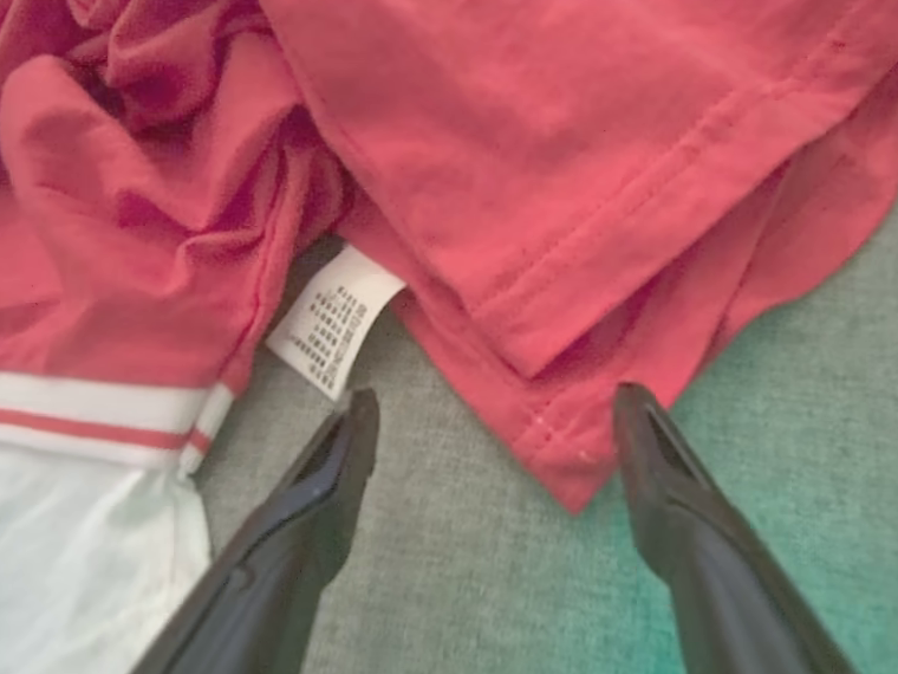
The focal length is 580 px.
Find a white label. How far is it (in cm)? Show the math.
Pixel: (320, 332)
Endpoints: (299, 372), (379, 265)
Size in the image = √((379 - 299)² + (372 - 265)²) = 134 px
True size ≈ 3.2 cm
Depth = focal length · true size / size in the image = 580 · 3.2 / 134 = 13.9 cm
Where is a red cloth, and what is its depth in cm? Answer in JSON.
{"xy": [566, 88], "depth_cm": 11.8}
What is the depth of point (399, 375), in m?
0.132
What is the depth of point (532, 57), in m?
0.118
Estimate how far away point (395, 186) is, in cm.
11.7
